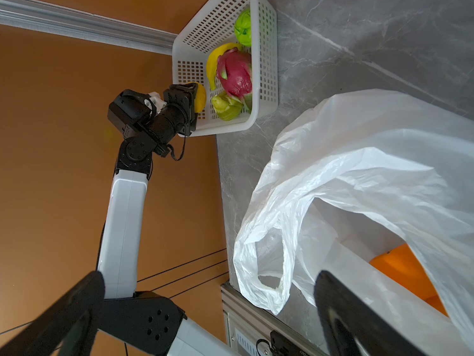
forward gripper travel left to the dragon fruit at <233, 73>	41.1 centimetres.
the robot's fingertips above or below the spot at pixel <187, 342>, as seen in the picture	Above.
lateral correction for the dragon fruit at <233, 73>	Right 5.7 centimetres.
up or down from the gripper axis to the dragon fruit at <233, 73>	Up.
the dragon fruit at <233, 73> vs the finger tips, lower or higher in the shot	Higher.
